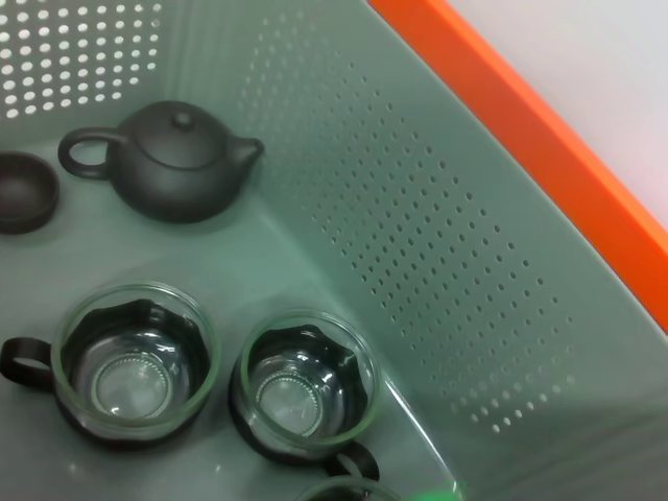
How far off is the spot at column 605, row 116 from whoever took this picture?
Depth: 32.5 cm.
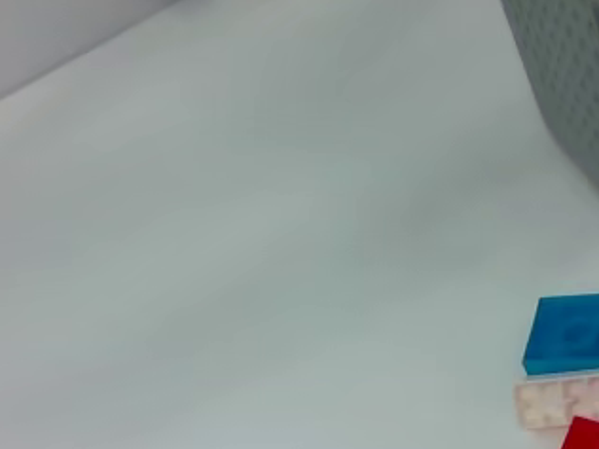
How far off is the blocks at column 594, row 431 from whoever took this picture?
Depth: 34.7 cm.
